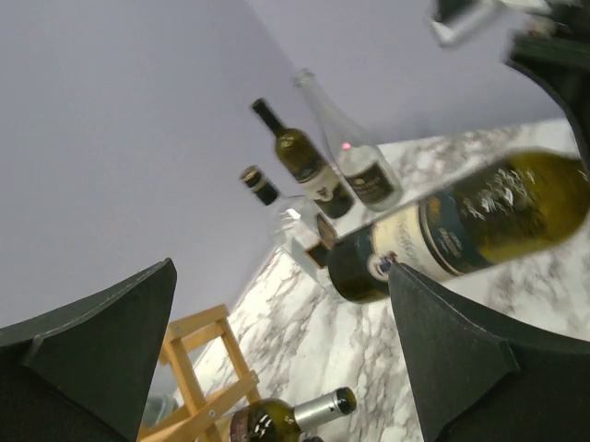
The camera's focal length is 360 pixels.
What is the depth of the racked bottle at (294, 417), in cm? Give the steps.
Actual size ≈ 15.2 cm
Edge pixels: (229, 427), (355, 409)
Apparent size = √((355 − 229)² + (427 − 409)²) = 127 px
Depth = focal length × actual size ÷ apparent size = 360 × 15.2 ÷ 127 = 43.1 cm
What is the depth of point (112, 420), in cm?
9.9
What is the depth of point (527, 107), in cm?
64.8
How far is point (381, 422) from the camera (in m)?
0.447
